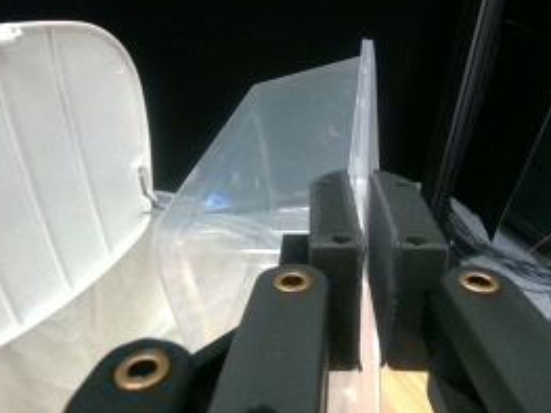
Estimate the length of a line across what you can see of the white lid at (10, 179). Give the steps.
Real size ≈ 15.9 cm
Endpoints: (10, 24), (10, 338)
Size in pixels = 338 - 24 = 314 px
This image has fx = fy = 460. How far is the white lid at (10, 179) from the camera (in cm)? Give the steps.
Distance from the camera = focal length · real size / size in pixels = 460 · 15.9 / 314 = 23.3 cm
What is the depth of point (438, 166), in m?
1.542
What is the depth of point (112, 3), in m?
1.006
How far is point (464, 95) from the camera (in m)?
1.410
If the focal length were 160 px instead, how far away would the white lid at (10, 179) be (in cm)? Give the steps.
Distance from the camera = focal length · real size / size in pixels = 160 · 15.9 / 314 = 8.1 cm
